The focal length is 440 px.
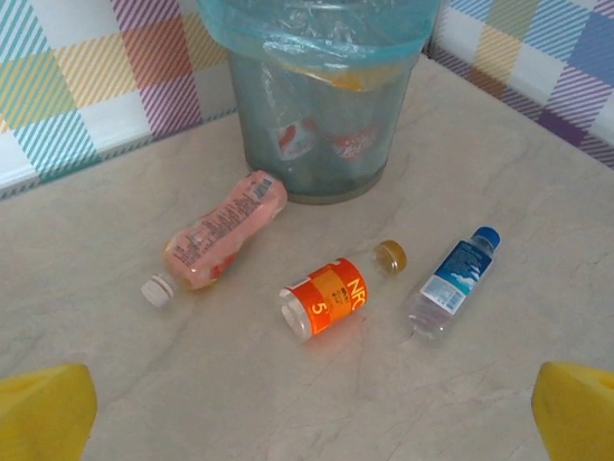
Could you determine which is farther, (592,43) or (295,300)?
(592,43)

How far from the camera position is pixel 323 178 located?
1.867 ft

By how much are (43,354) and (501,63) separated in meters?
0.87

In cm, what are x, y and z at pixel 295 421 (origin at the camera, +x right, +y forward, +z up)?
(-1.1, 42.4, -18.3)

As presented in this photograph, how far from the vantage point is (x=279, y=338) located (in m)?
0.48

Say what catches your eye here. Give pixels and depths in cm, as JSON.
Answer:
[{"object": "bin", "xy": [317, 119], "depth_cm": 48.7}, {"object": "pink bottle", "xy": [225, 232], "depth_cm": 49.8}, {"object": "orange-label bottle", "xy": [327, 301], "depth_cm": 44.4}, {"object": "gold cap", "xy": [389, 256], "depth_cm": 50.3}, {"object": "light blue bag", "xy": [328, 18], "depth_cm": 37.0}]

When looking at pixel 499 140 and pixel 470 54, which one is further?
pixel 470 54

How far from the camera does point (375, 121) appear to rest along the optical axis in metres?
0.52

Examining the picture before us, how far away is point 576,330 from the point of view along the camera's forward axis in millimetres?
489

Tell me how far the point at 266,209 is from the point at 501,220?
1.046 ft

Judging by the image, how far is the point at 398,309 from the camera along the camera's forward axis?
1.652ft

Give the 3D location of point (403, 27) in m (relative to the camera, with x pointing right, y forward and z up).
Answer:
(0.090, 0.406, 0.191)

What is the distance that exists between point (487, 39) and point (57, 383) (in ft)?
3.05

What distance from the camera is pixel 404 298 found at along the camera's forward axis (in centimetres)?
51.4

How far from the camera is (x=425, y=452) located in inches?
16.04

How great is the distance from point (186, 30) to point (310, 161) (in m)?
0.28

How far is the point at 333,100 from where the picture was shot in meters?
0.47

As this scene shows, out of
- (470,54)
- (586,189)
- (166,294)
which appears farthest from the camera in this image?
(470,54)
